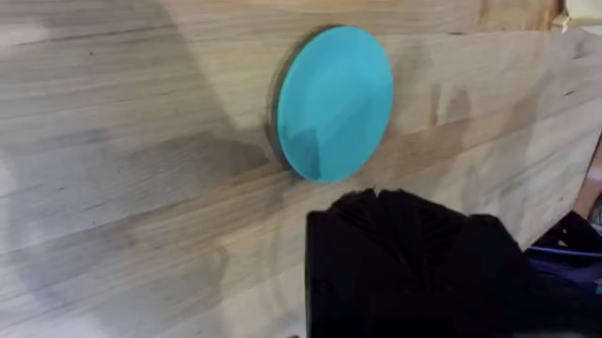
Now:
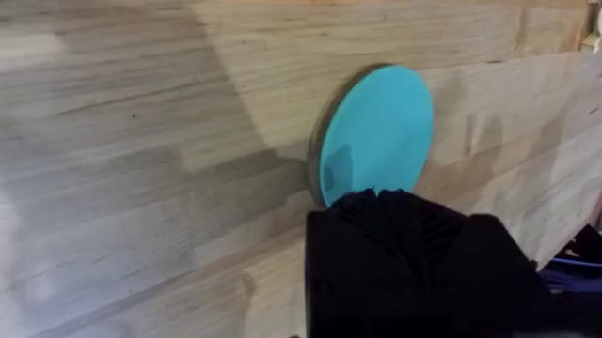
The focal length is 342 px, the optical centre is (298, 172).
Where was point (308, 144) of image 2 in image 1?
[266, 97]
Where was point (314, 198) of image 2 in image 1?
[275, 152]
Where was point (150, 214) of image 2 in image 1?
[111, 150]
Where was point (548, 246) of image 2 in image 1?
[530, 229]
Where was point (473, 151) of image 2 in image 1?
[440, 122]
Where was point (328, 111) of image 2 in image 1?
[284, 67]
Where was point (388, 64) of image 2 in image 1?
[344, 25]
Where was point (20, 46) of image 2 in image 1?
out of view
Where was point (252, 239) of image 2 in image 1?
[213, 186]
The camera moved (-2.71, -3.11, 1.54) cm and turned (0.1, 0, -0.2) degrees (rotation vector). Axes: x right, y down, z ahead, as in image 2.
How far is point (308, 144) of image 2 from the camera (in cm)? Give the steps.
In image 1: (266, 97)
Lens distortion: small
Without the rotation = (266, 97) rotated by (-0.1, 0, 0.2) degrees = (266, 98)
Disparity in y = 98 - 144 = -46 px
Pixels from centre = 98 - 172 = -74 px
Depth = (focal length * move down - pixels from centre * move ahead) / disparity = (342 * (-3.11) - (-74) * 1.54) / (-46) = (-1063.62 - (-113.96)) / (-46) = -949.66 / (-46) = 20.6 cm
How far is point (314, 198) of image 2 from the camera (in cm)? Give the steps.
In image 1: (275, 152)
Lens distortion: small
Without the rotation = (275, 152) rotated by (-0.1, 0, 0.2) degrees = (275, 153)
Disparity in y = 153 - 198 = -45 px
Pixels from centre = 153 - 172 = -19 px
Depth = (focal length * move down - pixels from centre * move ahead) / disparity = (342 * (-3.11) - (-19) * 1.54) / (-45) = (-1063.62 - (-29.26)) / (-45) = -1034.36 / (-45) = 23.0 cm
